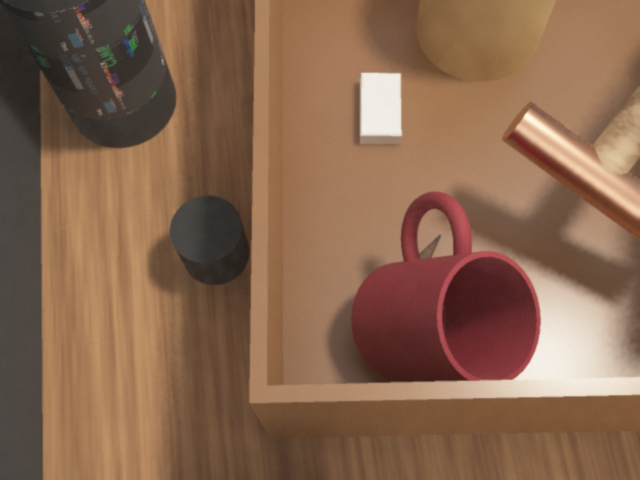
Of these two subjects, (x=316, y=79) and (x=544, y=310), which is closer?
(x=544, y=310)

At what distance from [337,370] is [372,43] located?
241 mm

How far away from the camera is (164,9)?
1.974 feet

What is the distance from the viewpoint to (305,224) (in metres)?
0.53

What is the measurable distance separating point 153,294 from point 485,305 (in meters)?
0.21

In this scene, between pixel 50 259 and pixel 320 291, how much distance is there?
0.18 metres

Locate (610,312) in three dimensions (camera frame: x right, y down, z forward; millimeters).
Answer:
(183, 46, 505)

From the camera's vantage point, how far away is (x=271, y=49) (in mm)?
463

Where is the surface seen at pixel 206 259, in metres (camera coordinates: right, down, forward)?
(-0.068, 0.012, 0.481)

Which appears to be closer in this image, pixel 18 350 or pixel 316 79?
pixel 18 350

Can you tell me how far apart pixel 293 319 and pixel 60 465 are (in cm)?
16.5

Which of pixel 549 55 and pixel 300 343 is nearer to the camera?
pixel 300 343

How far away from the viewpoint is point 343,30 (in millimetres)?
587

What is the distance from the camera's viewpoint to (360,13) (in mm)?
593

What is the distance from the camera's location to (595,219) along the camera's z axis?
1.733ft

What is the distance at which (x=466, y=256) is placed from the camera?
41.2cm

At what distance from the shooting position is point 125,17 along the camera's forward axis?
17.88 inches
